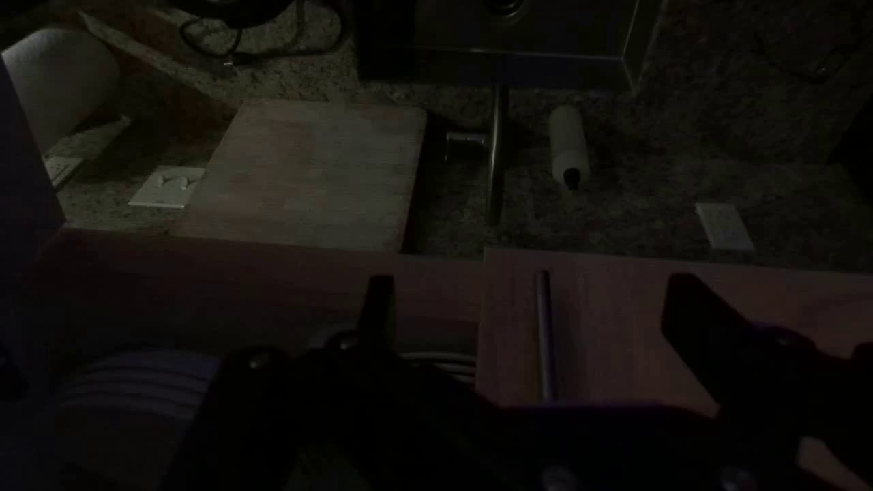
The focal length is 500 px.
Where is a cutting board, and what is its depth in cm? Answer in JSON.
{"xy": [307, 183], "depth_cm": 88.4}
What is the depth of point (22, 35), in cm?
101.3
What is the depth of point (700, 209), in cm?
87.1
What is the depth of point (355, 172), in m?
0.900
